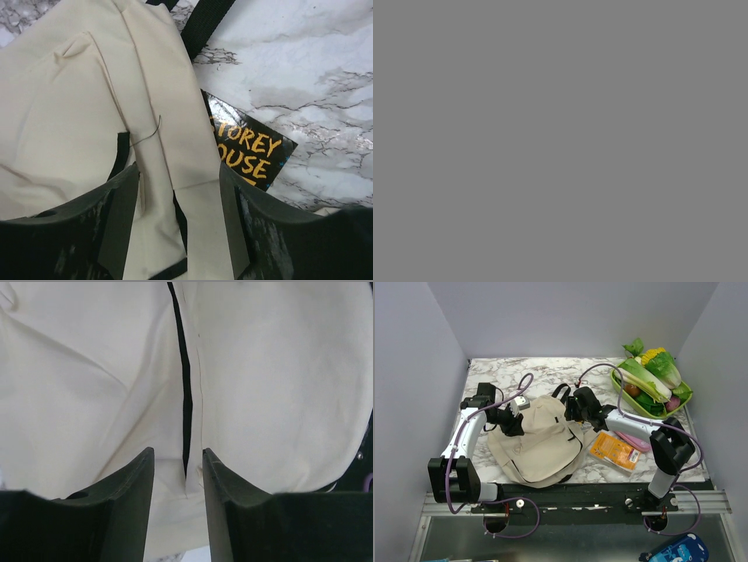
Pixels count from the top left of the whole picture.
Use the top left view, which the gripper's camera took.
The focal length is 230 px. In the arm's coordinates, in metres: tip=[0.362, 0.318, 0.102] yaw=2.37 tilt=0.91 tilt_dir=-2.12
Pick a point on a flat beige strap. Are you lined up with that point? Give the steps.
Flat beige strap: pixel (175, 116)
Going straight down, the gripper lands at: (193, 165)
Error right in the image: about -0.016 m
Error up in the image: about 0.041 m
Image right, in the arm's axes = (cos(yaw), sin(yaw)) = (cos(2.37), sin(2.37)) = (-0.717, 0.697)
Image up, in the arm's axes = (-sin(yaw), cos(yaw)) = (-0.697, -0.717)
Move = error right * image right + error up * image up = -0.016 * (-0.717, 0.697) + 0.041 * (-0.697, -0.717) = (-0.017, -0.041) m
Goal = tip + move = (0.362, 0.318) + (-0.017, -0.041) = (0.345, 0.277) m
Length of the move = sqrt((-0.017)^2 + (-0.041)^2) = 0.044 m
Lined up (within 0.02 m)? 0.044 >= 0.02, so no
